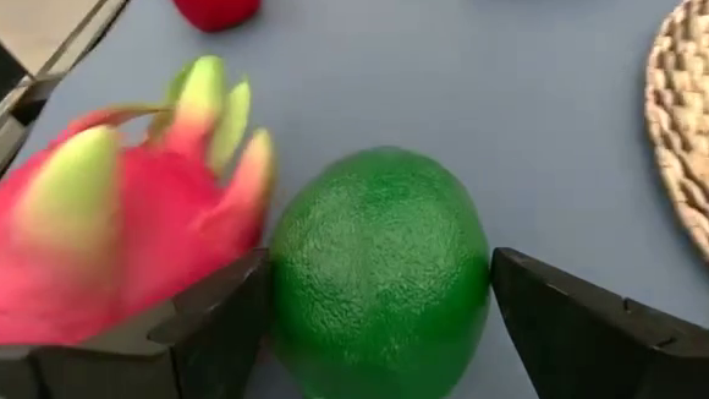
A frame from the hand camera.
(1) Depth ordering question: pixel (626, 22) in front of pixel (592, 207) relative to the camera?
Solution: No
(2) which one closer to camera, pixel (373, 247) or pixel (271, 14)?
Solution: Pixel (373, 247)
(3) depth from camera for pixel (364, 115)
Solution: 19.4 centimetres
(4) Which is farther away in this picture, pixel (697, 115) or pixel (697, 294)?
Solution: Pixel (697, 115)
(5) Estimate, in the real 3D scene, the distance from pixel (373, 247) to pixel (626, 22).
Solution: 20.3 centimetres
